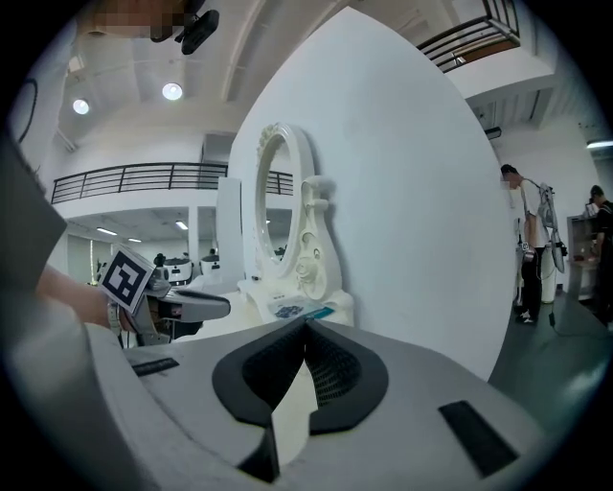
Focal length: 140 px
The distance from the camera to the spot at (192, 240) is 9.4 feet.
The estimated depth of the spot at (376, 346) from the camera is 0.2 feet.
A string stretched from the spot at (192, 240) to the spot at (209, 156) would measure 9.3 feet.
